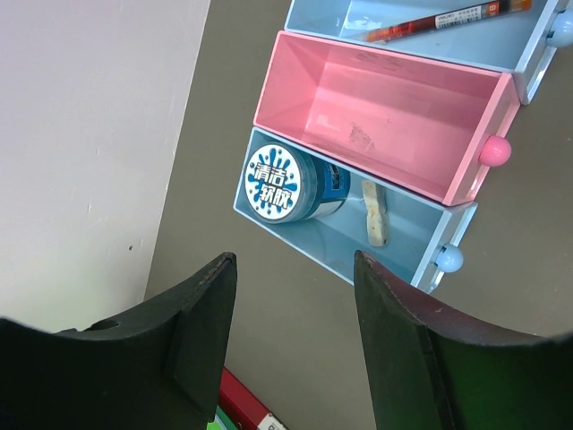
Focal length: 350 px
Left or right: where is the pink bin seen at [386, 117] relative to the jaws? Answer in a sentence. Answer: In this image, the pink bin seen at [386, 117] sits on the gripper's right.
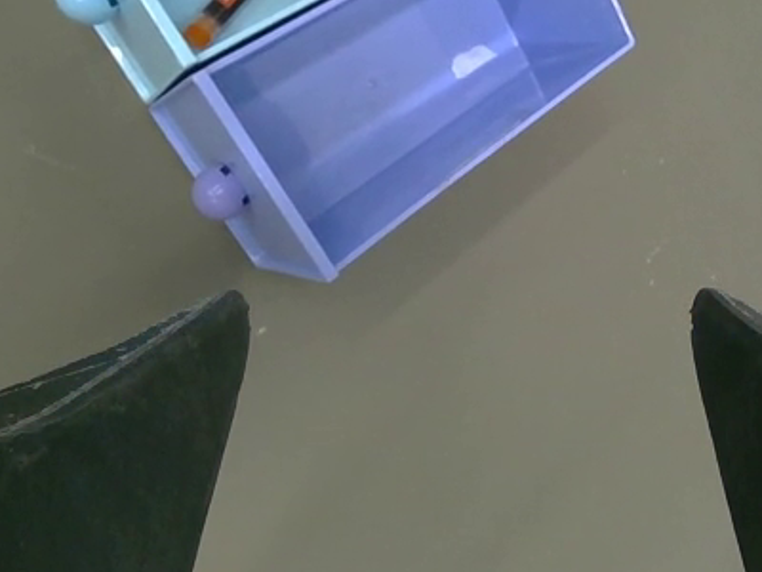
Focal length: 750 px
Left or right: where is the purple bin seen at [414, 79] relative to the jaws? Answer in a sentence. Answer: In this image, the purple bin seen at [414, 79] sits on the gripper's left.
